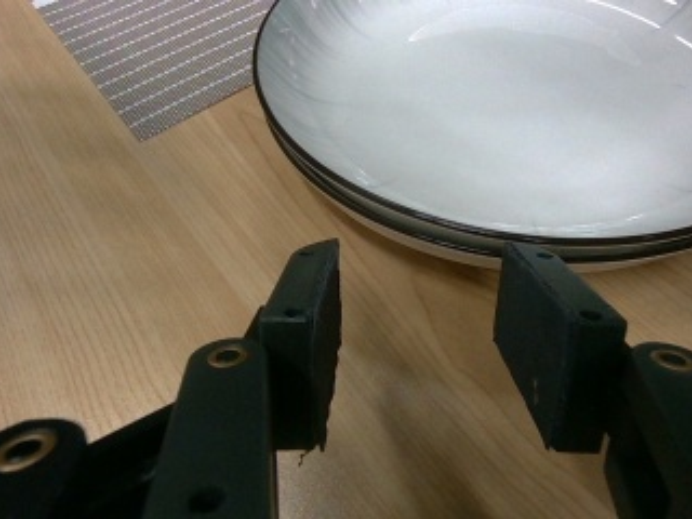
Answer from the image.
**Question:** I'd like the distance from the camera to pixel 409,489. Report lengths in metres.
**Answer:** 0.113 metres.

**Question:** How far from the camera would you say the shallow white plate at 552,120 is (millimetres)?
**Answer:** 167 millimetres.

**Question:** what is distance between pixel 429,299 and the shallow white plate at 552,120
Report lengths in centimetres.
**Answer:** 8.4 centimetres.

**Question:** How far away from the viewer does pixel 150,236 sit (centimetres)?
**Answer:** 17.0 centimetres.

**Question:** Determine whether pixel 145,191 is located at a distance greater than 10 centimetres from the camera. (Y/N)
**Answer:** Y.

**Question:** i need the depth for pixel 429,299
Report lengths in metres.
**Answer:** 0.142 metres.

